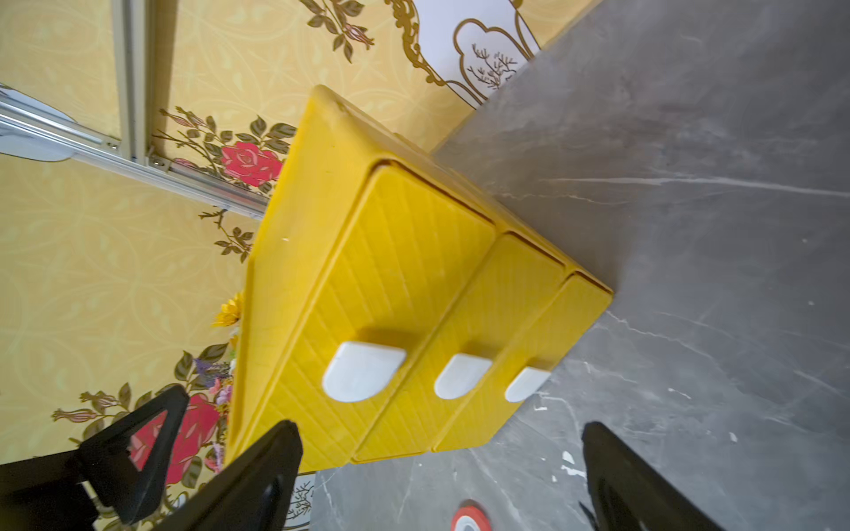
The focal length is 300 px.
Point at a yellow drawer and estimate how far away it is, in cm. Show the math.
Pixel: (541, 345)
Endpoints: (449, 450), (594, 284)
Apparent size = sqrt((594 - 449)^2 + (450 - 284)^2) = 220 px
Real size ≈ 17.8 cm
Depth = focal length * real size / apparent size = 300 * 17.8 / 220 = 24.3 cm
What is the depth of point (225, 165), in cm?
59.7
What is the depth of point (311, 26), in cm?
39.2
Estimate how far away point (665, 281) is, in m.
0.221
